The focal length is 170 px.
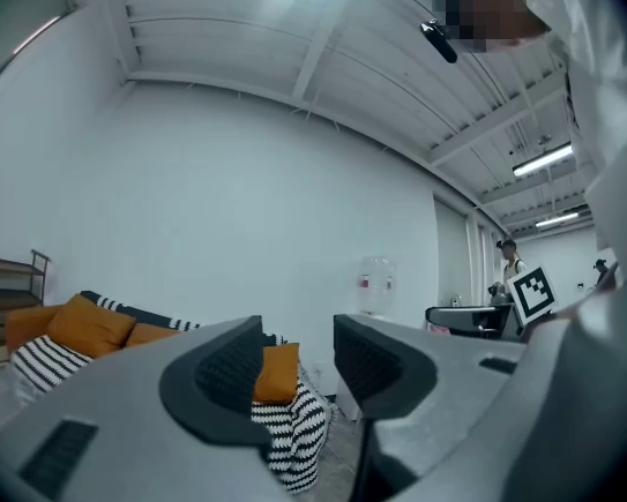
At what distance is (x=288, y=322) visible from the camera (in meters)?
1.215

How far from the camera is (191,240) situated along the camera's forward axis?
40.52 inches

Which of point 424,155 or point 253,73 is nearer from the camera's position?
point 253,73

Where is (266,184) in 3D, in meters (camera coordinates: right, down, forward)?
(-0.370, -0.527, 1.275)

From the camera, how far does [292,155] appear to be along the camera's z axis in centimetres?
139.6

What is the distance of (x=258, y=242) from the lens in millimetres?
1204

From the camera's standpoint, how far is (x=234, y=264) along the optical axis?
1.128 m

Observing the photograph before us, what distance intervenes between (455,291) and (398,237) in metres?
1.548

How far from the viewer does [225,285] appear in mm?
1088

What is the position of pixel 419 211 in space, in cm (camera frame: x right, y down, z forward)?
(129.5, -44.8, 193.2)

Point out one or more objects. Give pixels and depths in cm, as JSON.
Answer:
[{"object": "orange pillow", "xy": [275, 369], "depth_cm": 82.9}]

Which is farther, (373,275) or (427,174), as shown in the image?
(427,174)

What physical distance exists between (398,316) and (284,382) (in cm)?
126.4

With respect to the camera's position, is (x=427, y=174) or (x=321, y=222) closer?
(x=321, y=222)

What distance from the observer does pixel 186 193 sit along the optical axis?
40.88 inches

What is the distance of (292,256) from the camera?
4.220 ft

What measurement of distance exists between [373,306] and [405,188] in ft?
4.759

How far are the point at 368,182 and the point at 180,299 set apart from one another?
191.1cm
